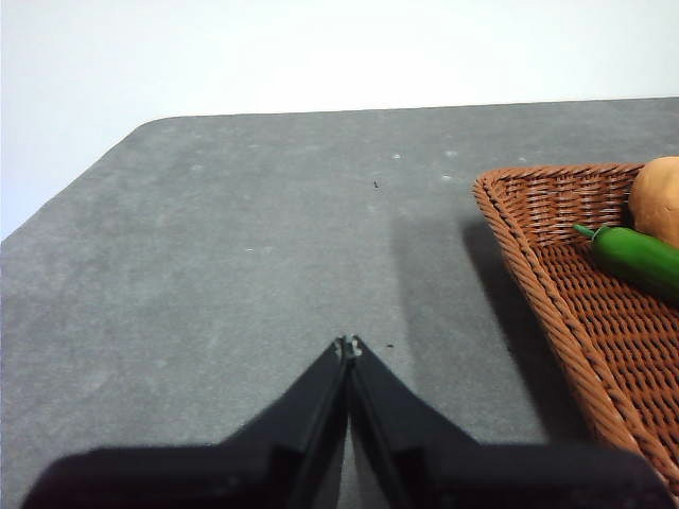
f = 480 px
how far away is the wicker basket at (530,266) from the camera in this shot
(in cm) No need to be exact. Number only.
26
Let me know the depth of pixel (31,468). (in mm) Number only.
240
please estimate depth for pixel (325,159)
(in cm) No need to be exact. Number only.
57
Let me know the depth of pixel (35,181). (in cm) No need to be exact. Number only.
77
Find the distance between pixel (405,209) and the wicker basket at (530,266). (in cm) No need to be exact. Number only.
21
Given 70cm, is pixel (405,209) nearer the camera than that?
yes
